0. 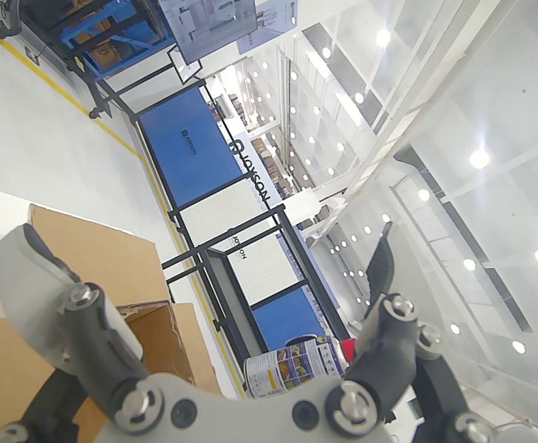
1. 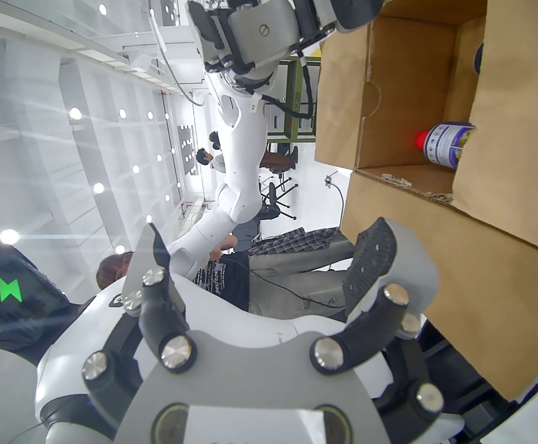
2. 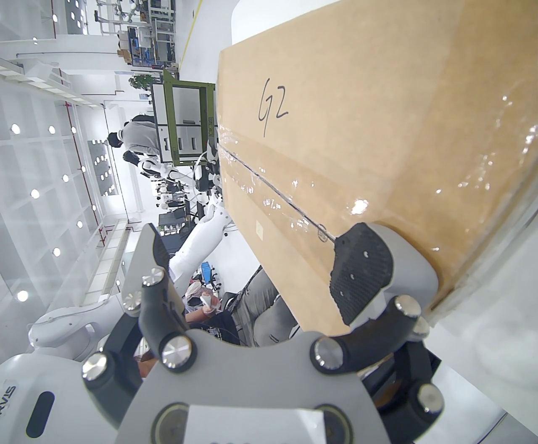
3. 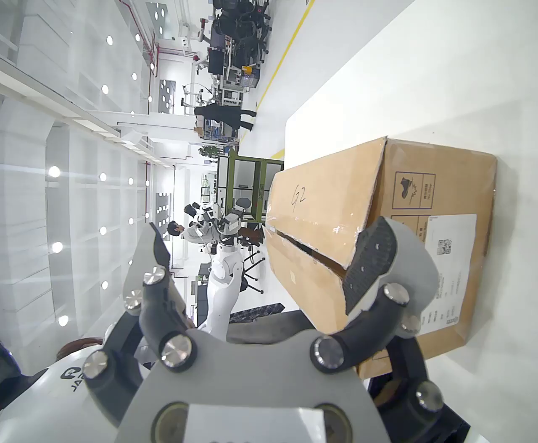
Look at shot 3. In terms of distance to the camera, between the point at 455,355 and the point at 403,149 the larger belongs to the point at 455,355.
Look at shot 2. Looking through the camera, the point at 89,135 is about 5.32 m away.
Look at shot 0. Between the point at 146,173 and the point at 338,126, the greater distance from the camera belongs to the point at 338,126.
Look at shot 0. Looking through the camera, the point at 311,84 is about 5.23 m away.
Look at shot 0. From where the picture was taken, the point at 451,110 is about 4.98 m away.
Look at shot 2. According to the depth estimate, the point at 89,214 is 5.58 m from the camera.
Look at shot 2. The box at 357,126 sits 0.10 m from the camera.
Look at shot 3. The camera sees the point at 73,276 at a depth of 4.26 m.
